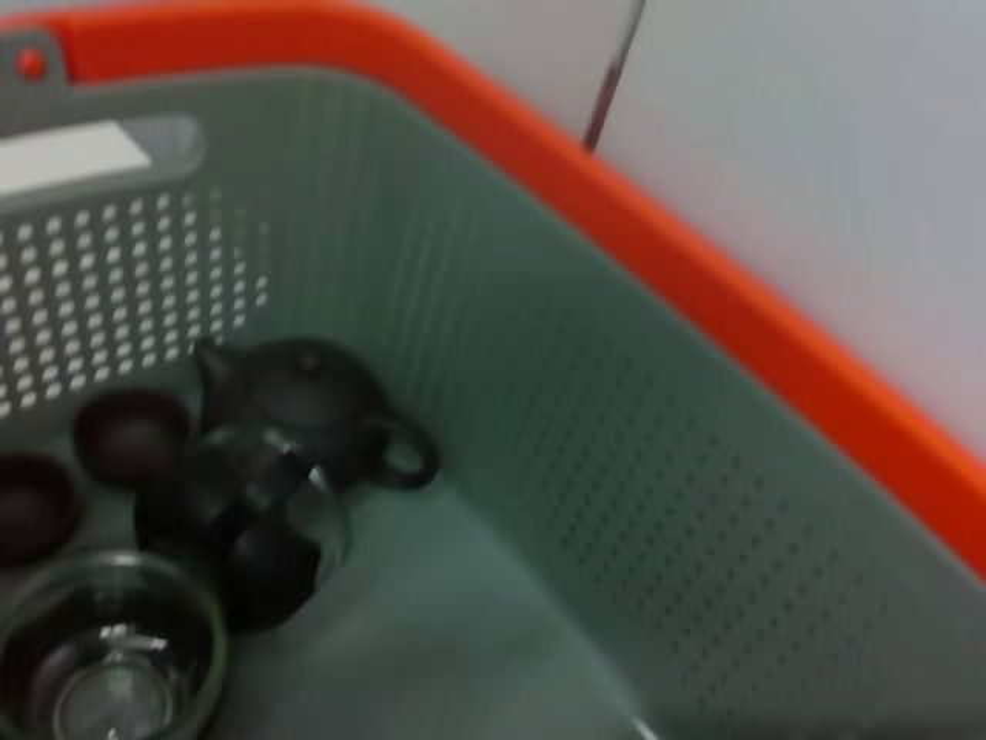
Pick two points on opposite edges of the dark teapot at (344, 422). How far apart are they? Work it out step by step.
Physical size ≈ 11.5 cm
Opposite edges: (194, 355), (438, 464)
Size in the image = √((438 − 194)² + (464 − 355)²) = 267 px
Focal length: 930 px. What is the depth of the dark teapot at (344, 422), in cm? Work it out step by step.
Depth = focal length × physical size ÷ size in the image = 930 × 11.5 ÷ 267 = 40.1 cm
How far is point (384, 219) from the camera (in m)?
0.39
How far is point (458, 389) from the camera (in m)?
0.40
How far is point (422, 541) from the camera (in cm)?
40.9
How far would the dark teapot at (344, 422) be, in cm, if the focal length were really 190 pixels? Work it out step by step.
Depth = focal length × physical size ÷ size in the image = 190 × 11.5 ÷ 267 = 8.2 cm
